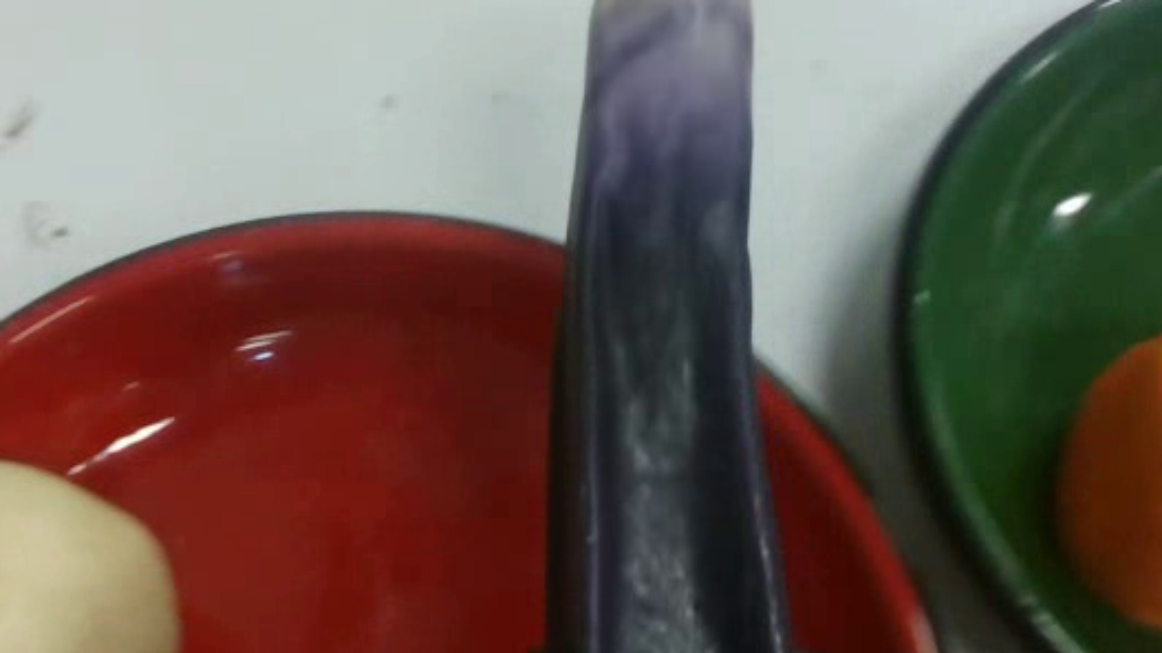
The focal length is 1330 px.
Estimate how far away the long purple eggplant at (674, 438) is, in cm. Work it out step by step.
True size ≈ 3.0 cm
Edge pixels: (553, 447), (757, 433)
Apparent size = sqrt((757 - 553)^2 + (447 - 433)^2) = 204 px
Depth = focal length * true size / apparent size = 1330 * 3.0 / 204 = 19.6 cm
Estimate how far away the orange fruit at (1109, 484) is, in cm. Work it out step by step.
True size ≈ 4.8 cm
Edge pixels: (1109, 367), (1109, 603)
Apparent size = 603 - 367 = 236 px
Depth = focal length * true size / apparent size = 1330 * 4.8 / 236 = 27.1 cm
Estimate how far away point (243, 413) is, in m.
0.32
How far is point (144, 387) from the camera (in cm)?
31.3
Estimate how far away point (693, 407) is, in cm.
19.2
